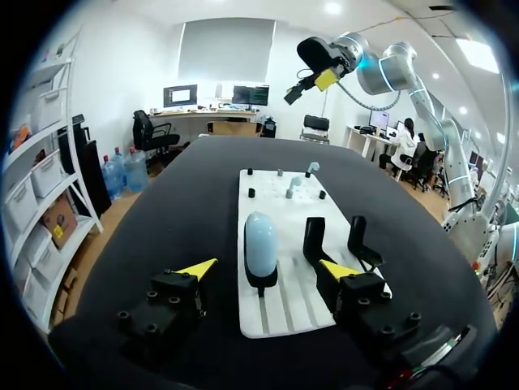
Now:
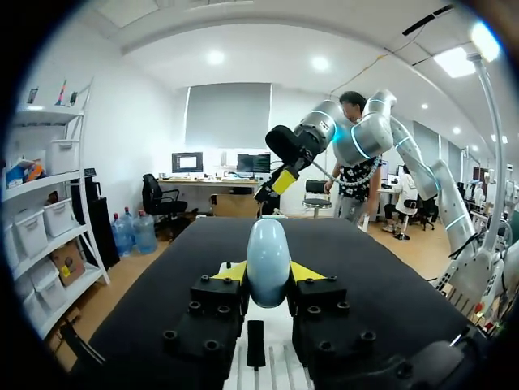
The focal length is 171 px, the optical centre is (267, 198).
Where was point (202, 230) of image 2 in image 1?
[206, 147]
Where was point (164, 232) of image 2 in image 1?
[155, 168]
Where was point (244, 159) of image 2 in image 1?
[241, 91]
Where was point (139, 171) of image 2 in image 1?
[130, 109]
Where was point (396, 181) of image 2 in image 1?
[394, 135]
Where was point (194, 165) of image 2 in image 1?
[187, 98]
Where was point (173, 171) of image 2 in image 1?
[165, 105]
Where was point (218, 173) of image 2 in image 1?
[213, 104]
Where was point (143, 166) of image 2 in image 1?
[134, 103]
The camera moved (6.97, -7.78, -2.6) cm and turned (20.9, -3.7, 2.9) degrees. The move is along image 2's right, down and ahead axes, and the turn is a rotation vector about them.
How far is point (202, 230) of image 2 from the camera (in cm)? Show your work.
Same point in image 1: (206, 147)
Lens distortion: too large to triangulate
Depth by eye ≈ 57.5 cm
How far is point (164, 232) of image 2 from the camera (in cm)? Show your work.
Same point in image 1: (155, 168)
Lens distortion: too large to triangulate
Depth by eye ≈ 207.0 cm
